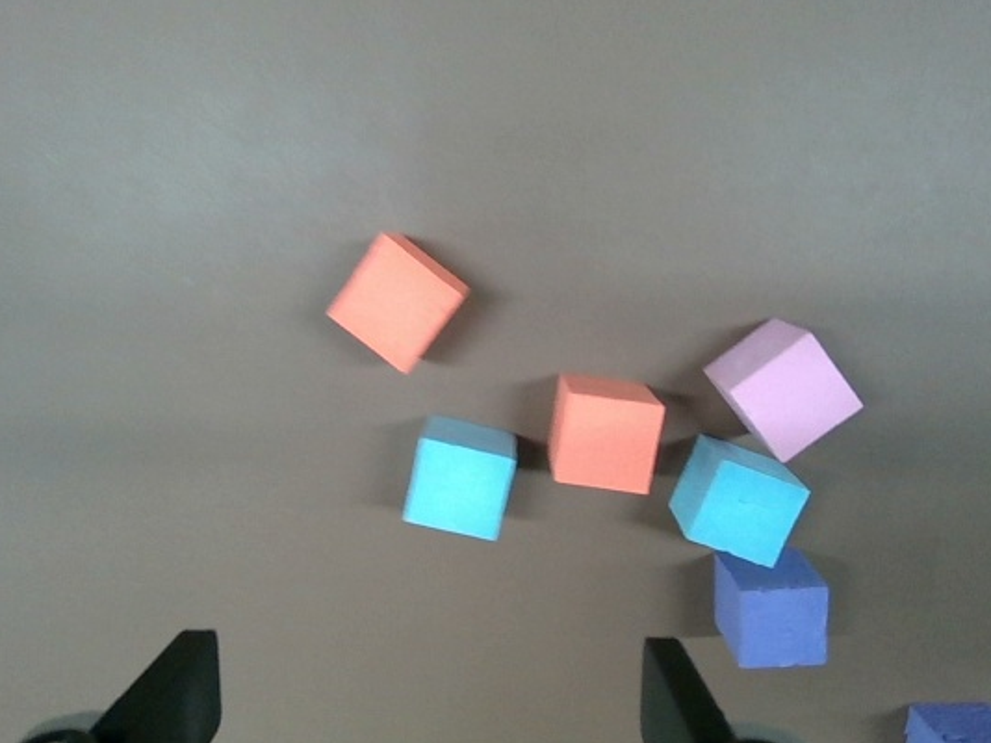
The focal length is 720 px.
Q: which direction does the purple block @ <778, 379> need to be dragged to reach the light blue block @ <464, 459>, right or left?
A: left
Q: Must the gripper travel right to line up horizontally with the orange block @ <399, 299>, which stays where it is?
A: No
Q: In the image, is the orange block @ <399, 299> down or up with respect to the light blue block @ <464, 459>?
A: up
Q: Hey, if I want the gripper to keep clear of the purple block @ <778, 379>, should it head down or up in the picture?
A: down
